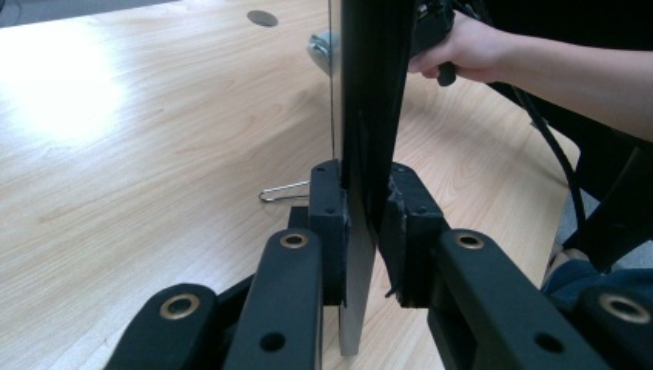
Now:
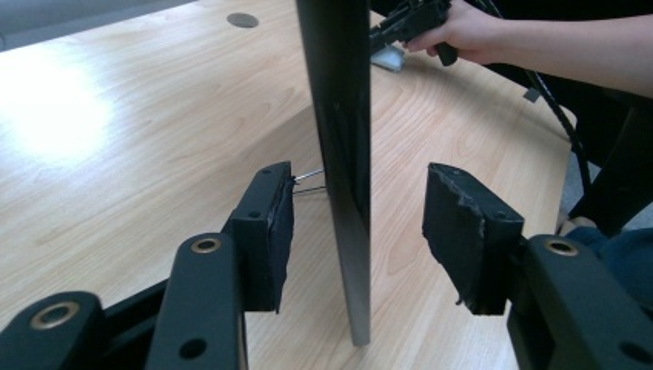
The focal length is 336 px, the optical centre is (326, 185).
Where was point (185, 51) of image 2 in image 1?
[203, 43]
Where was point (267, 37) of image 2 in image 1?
[285, 38]
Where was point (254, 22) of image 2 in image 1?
[274, 21]
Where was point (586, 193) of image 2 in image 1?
[579, 228]
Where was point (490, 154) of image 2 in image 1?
[492, 179]
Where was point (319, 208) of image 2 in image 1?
hidden
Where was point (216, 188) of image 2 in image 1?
[221, 184]
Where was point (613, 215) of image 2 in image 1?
[607, 252]
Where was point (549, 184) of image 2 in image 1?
[546, 214]
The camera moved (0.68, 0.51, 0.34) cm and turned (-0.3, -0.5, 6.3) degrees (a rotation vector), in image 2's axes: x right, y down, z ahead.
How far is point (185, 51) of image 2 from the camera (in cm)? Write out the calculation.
Same point in image 1: (203, 43)
Lens distortion: small
Without the rotation = (203, 43) rotated by (0.3, 0.5, -6.3) degrees = (191, 56)
Disparity in x = 191 − 185 = 6 px, too small to triangulate
Depth ≈ 43.7 cm
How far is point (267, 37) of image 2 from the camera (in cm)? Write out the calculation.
Same point in image 1: (285, 38)
Lens distortion: small
Without the rotation = (285, 38) rotated by (0.3, 0.5, -6.3) degrees = (272, 41)
Disparity in x = 272 − 267 = 5 px, too small to triangulate
Depth ≈ 50.4 cm
